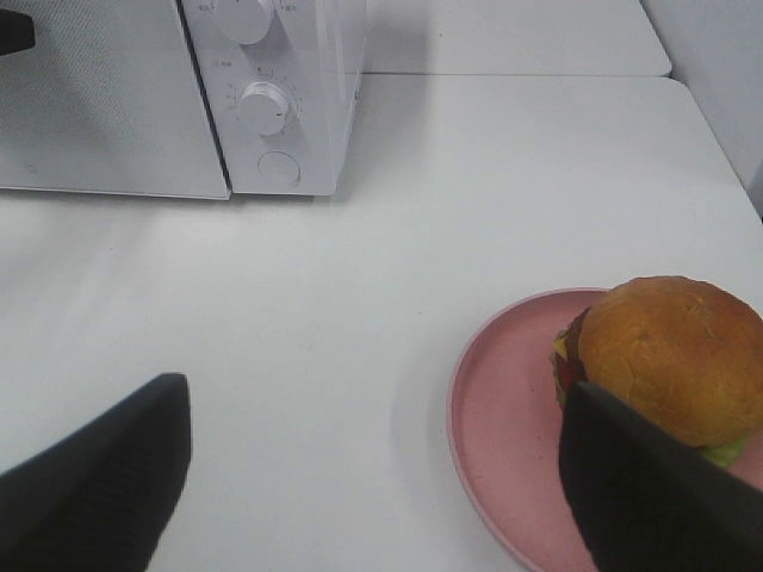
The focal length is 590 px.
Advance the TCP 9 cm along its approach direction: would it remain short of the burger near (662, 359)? yes
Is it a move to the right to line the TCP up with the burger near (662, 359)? yes
